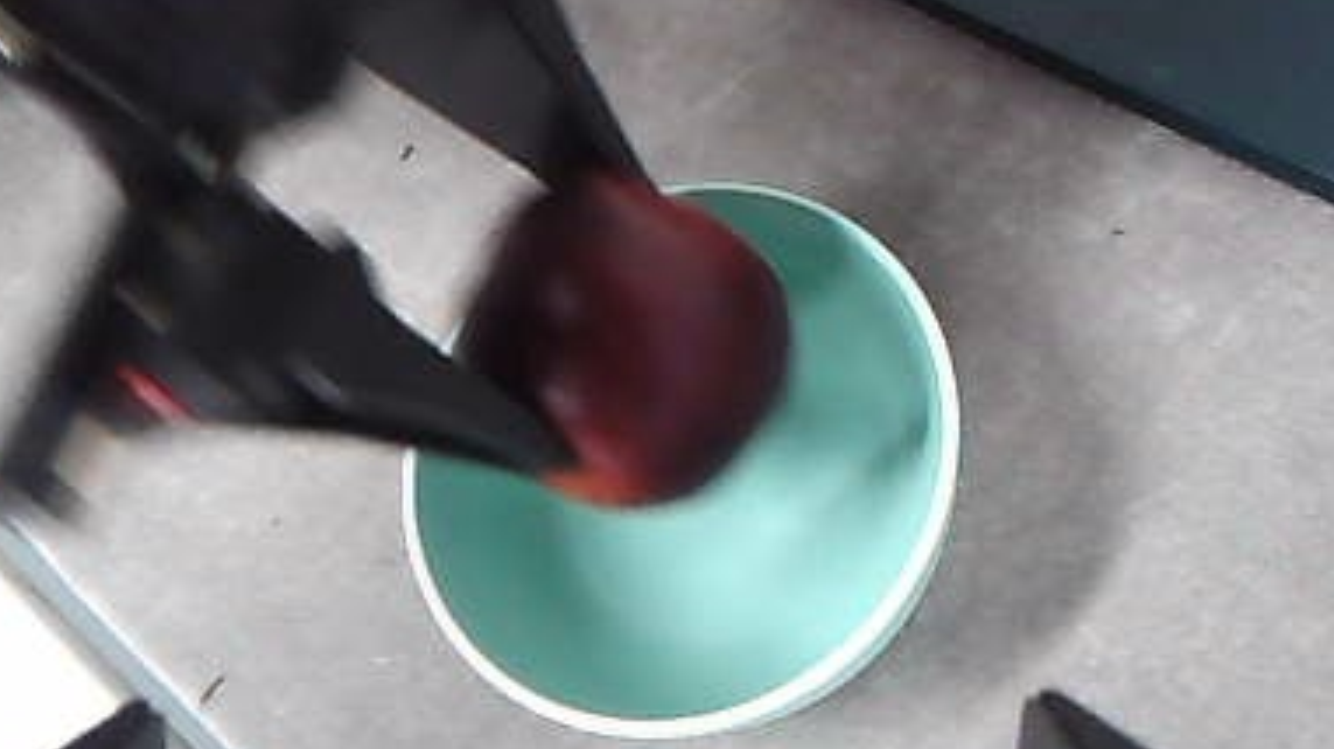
The plum width? 2.2 inches
Let me know the depth of the plum. 10.2 inches
